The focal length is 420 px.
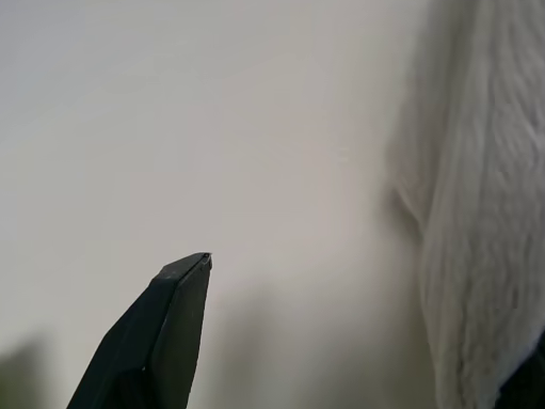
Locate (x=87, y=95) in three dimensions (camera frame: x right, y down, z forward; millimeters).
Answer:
(-137, -81, 322)

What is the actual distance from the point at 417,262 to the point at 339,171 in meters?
0.061

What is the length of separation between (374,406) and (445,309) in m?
0.052

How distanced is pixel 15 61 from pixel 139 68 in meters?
0.169

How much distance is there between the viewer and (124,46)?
0.355 m

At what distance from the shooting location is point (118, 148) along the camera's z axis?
0.875 feet

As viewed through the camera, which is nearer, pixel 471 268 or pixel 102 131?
pixel 471 268

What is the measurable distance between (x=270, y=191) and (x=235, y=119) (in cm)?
6.5

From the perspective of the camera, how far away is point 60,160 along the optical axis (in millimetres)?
280

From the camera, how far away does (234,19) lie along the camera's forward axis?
0.324 meters

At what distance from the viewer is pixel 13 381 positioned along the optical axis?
0.606 ft

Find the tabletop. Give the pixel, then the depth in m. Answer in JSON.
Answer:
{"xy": [162, 118], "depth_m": 0.273}

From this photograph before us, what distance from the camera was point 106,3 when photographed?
0.427m

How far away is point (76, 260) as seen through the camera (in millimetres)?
218

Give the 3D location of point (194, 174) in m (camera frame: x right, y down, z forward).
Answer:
(-0.042, -0.016, 0.229)

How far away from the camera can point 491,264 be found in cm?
9.5

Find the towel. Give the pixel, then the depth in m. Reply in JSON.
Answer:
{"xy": [515, 202], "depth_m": 0.097}

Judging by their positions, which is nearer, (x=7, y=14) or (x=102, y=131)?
(x=102, y=131)
